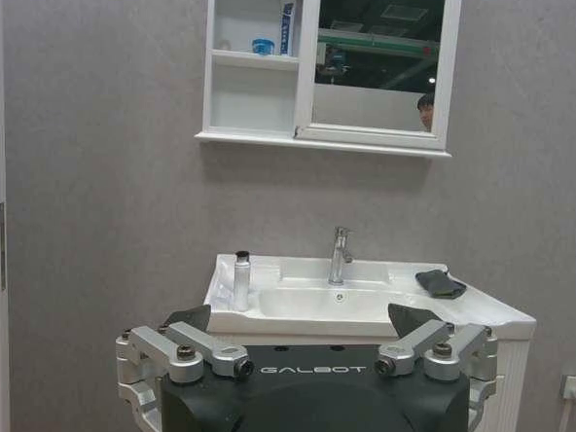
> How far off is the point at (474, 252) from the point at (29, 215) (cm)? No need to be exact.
About 152cm
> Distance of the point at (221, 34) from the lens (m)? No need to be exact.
About 1.19m
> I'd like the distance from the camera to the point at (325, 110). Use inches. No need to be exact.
About 47in
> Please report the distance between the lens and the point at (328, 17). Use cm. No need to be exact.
About 114cm
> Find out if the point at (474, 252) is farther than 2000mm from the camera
No
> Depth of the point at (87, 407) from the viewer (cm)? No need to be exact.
About 133cm
